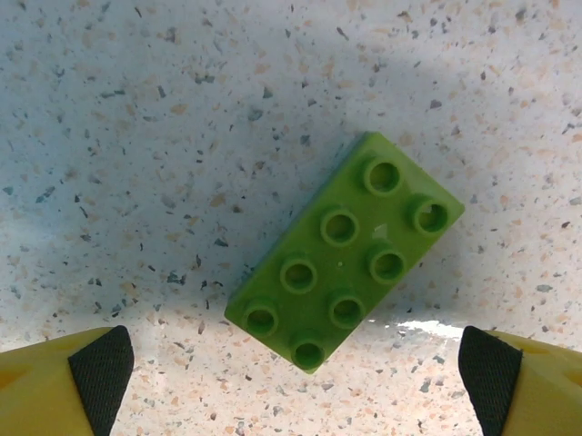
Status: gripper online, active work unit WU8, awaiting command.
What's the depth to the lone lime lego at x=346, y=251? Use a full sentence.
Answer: Seen from the camera, the lone lime lego at x=346, y=251 lies at a depth of 9.3 centimeters.
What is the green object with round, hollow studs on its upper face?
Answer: It is a plastic toy building brick.
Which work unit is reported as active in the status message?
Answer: The active work unit is WU8.
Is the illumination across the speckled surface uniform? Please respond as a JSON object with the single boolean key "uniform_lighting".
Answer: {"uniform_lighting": false}
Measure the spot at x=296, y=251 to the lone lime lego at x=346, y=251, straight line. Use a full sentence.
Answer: Measured point to point, the spot at x=296, y=251 and the lone lime lego at x=346, y=251 are 1.3 centimeters apart.
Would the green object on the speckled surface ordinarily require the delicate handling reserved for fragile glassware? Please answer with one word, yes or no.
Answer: No
